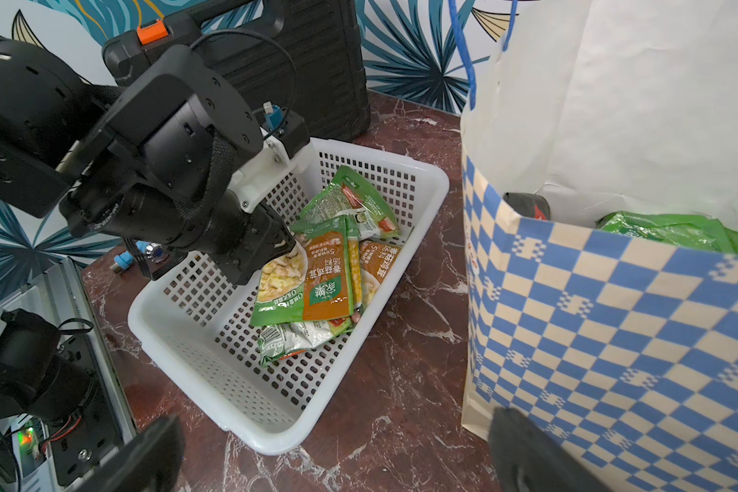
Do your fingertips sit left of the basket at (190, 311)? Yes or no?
no

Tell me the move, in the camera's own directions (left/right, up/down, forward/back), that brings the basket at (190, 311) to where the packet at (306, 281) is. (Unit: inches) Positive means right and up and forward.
(6.2, 1.5, -0.6)

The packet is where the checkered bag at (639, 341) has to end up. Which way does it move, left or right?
left

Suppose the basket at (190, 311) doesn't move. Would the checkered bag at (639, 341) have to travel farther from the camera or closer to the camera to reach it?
farther

